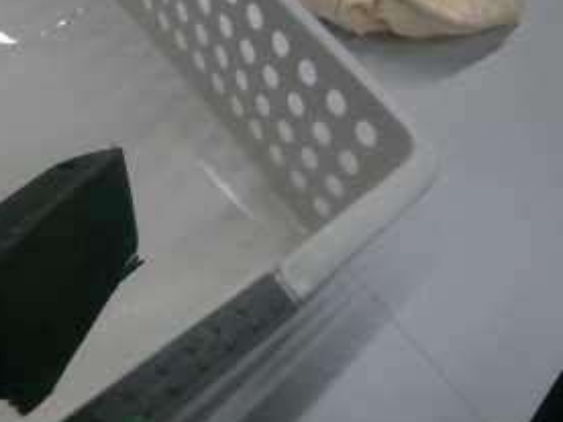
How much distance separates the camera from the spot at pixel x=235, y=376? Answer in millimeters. About 167 mm.
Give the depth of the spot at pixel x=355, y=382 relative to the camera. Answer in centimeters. About 17.3 cm.
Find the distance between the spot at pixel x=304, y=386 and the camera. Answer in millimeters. About 169 mm.
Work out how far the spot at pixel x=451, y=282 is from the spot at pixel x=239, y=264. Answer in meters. About 0.099 m.
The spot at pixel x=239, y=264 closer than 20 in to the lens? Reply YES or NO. YES.
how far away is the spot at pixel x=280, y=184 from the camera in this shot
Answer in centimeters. About 19.9 cm.
